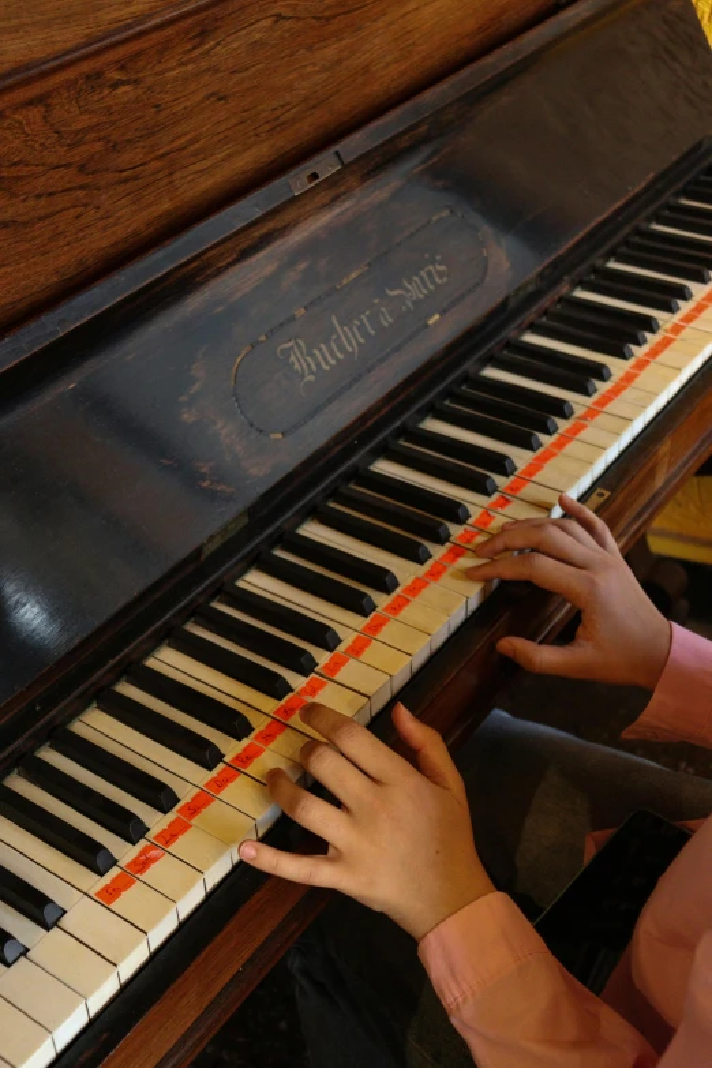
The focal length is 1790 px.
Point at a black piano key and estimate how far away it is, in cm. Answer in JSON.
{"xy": [83, 799], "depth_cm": 112.5}
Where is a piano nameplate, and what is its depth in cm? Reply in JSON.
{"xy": [358, 322], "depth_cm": 139.0}
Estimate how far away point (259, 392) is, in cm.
131.6
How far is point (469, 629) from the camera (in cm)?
127.2
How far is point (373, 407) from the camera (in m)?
1.388
